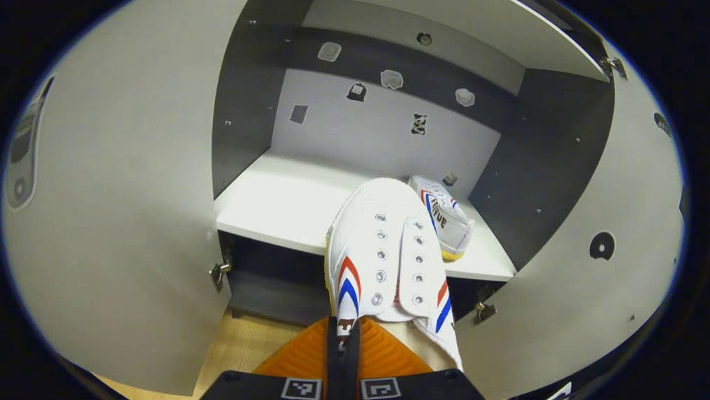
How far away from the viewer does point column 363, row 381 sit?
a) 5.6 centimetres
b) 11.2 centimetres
a
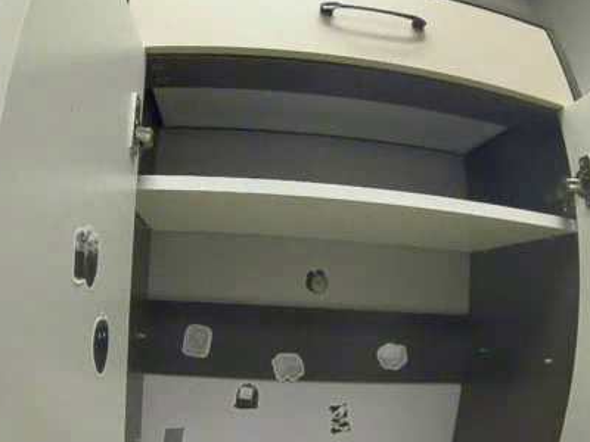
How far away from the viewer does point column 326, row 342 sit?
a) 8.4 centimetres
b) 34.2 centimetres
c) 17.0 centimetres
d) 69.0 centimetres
d
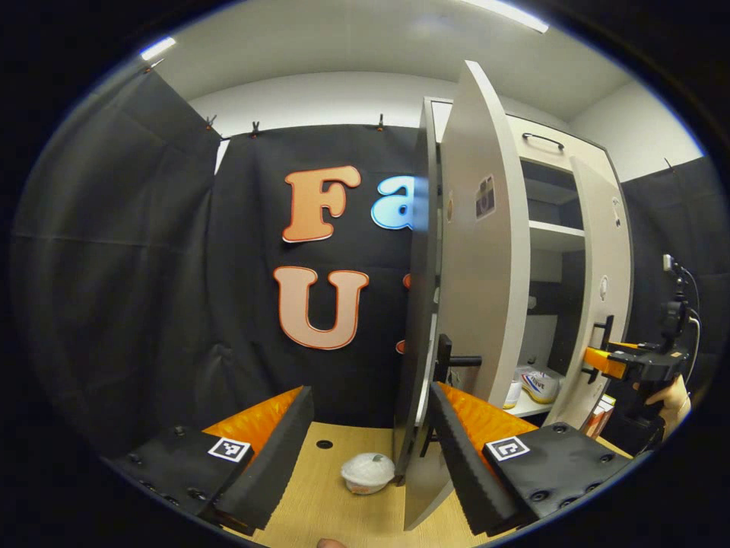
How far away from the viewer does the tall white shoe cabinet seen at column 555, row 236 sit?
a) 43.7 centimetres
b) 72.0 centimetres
a
